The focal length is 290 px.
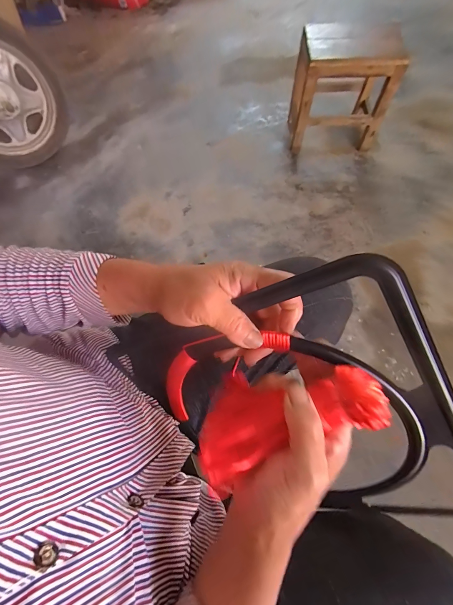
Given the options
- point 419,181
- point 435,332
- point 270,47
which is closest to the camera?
point 435,332

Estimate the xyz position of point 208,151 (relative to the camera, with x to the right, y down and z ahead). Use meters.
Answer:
(-0.064, -0.544, 1.049)

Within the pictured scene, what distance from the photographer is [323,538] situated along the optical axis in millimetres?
334

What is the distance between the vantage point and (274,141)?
1103 millimetres

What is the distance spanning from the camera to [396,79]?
0.840 metres

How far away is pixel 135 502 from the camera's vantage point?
25.2cm

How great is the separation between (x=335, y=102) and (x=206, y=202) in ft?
1.936

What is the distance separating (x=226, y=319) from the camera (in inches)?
8.96

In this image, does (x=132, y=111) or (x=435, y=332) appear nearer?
(x=435, y=332)

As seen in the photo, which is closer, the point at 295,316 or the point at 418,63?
the point at 295,316

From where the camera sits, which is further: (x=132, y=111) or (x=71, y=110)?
(x=71, y=110)

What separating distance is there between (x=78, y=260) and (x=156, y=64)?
1526 millimetres

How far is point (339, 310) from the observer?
1.262 feet

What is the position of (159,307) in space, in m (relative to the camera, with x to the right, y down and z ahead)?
(-0.057, 0.004, 0.247)

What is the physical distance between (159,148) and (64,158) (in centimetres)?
38.2

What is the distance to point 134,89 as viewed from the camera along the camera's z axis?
1.366 meters

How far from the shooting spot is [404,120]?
1093mm

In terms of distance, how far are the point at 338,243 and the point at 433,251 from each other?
282 millimetres

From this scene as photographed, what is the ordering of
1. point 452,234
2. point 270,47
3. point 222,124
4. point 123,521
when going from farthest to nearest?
1. point 270,47
2. point 222,124
3. point 452,234
4. point 123,521

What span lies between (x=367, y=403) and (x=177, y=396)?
0.688 feet

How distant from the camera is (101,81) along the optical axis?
1.395m

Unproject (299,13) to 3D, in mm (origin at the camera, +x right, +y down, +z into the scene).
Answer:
(348, -1380, 1389)

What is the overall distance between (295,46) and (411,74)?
496mm
